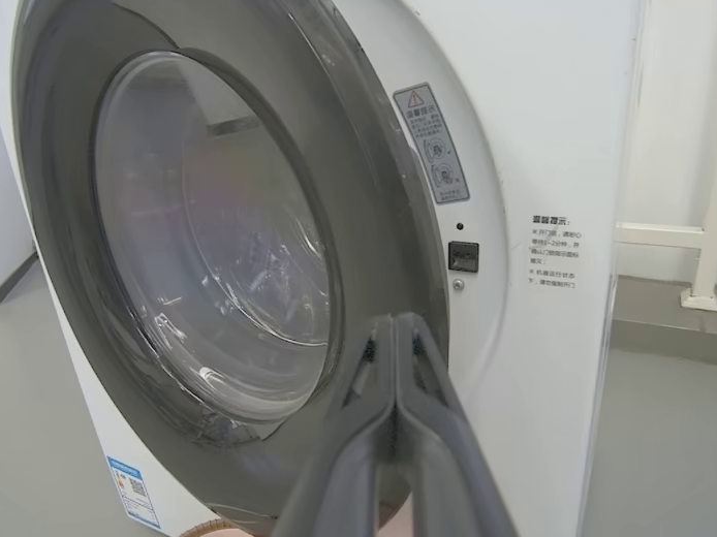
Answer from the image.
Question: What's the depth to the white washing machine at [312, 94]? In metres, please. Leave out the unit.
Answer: 0.248

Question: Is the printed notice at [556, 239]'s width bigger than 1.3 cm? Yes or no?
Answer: Yes.

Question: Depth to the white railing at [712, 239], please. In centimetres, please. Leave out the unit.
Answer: 97.5

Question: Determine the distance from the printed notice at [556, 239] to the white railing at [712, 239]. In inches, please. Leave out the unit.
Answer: 34.0

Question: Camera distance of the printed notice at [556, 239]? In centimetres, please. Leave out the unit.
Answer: 30.9

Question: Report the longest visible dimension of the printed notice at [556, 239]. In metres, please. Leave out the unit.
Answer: 0.046

